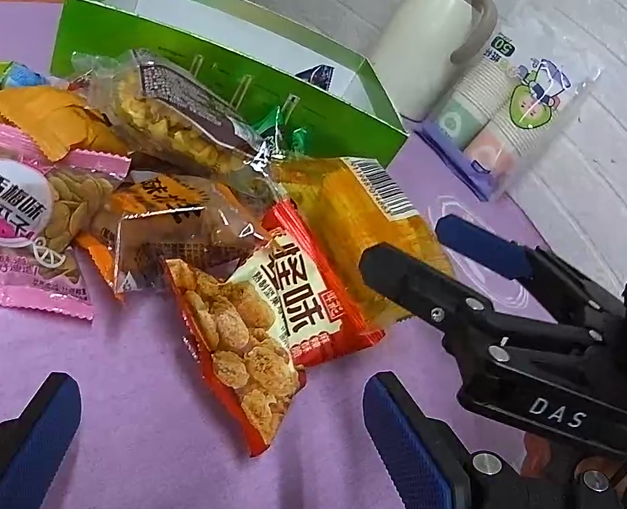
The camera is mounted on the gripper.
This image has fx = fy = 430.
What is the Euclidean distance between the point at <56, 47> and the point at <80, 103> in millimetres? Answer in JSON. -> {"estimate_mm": 130}
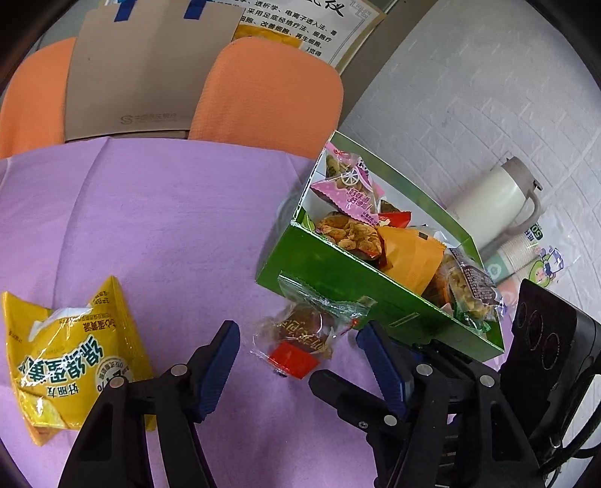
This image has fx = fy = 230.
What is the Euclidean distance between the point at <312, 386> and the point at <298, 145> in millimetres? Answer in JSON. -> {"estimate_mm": 555}
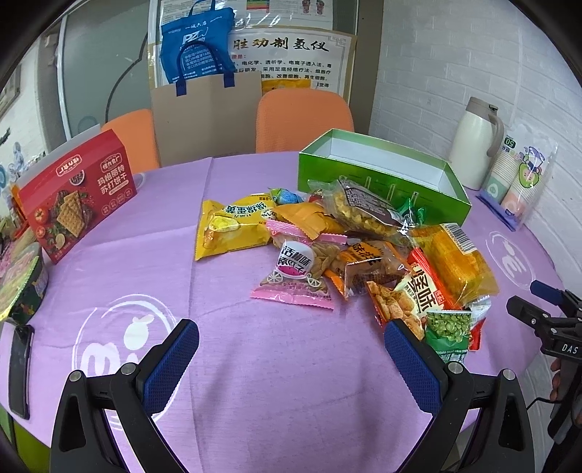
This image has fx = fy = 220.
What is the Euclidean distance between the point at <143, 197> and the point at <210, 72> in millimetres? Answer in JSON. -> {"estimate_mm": 654}
